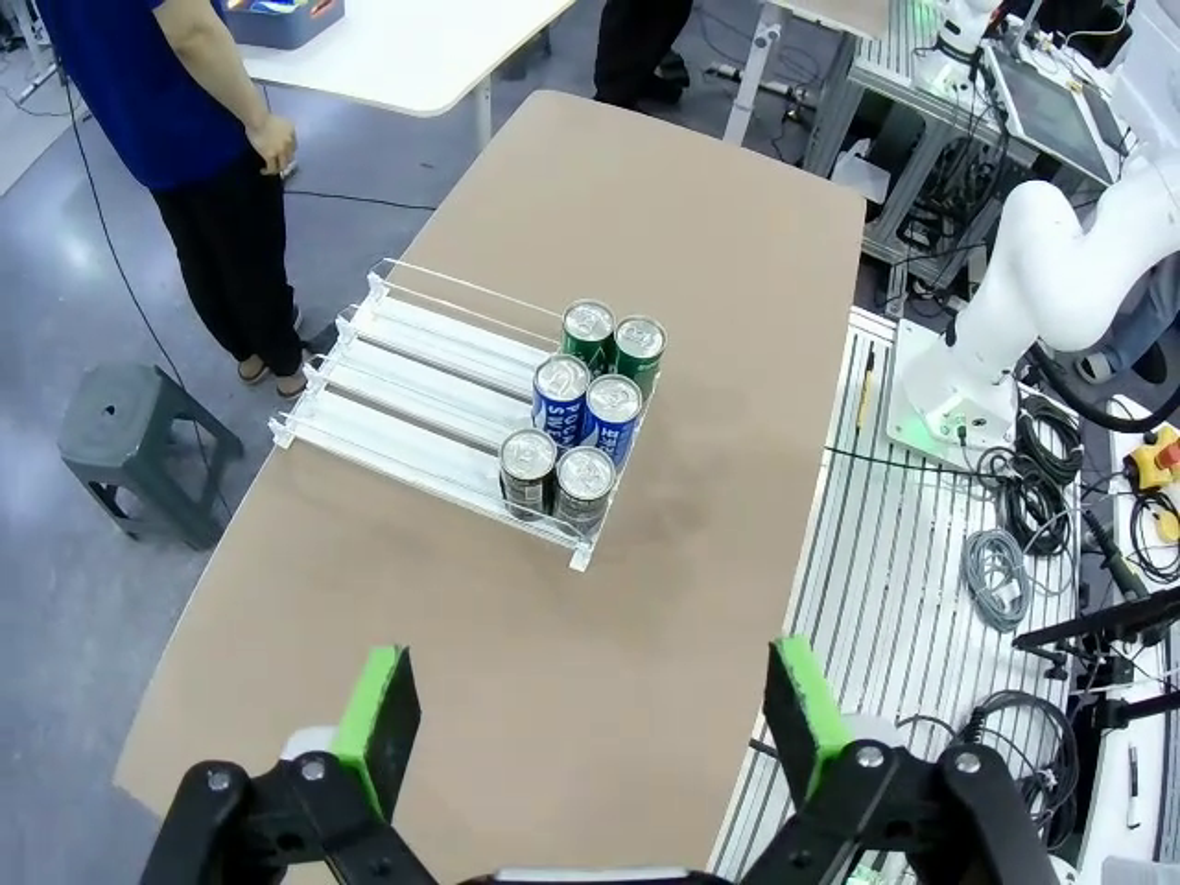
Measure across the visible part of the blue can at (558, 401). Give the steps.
Actual span: about 4.8 cm
Endpoints: (533, 401), (585, 401)
Apparent span = 585 - 533 = 52 px
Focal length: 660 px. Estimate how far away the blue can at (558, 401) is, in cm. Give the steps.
Distance from the camera = focal length * actual span / apparent span = 660 * 4.8 / 52 = 60.9 cm
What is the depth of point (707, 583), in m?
0.684
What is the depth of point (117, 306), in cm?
178.7
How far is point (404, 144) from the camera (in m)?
2.236
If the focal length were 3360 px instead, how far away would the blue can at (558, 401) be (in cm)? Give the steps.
Distance from the camera = focal length * actual span / apparent span = 3360 * 4.8 / 52 = 310.2 cm
